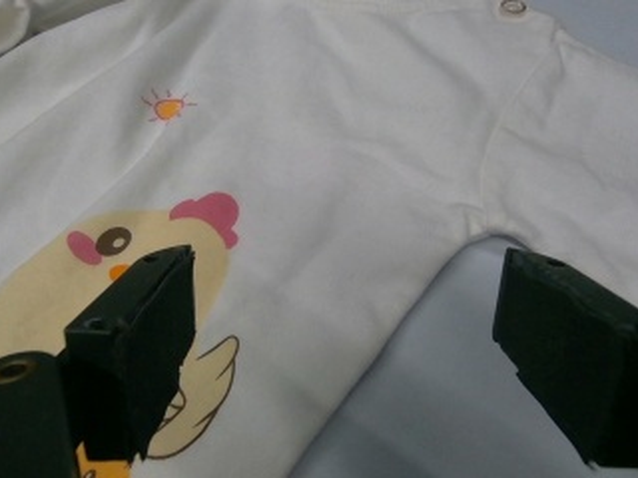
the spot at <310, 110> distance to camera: 19.4 centimeters
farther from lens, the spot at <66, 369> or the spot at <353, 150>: the spot at <353, 150>
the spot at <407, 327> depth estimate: 13.6 centimeters
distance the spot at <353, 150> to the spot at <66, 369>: 13.9 centimeters
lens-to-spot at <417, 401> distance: 12.4 centimeters
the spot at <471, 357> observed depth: 13.0 centimeters
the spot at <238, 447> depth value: 11.9 centimeters
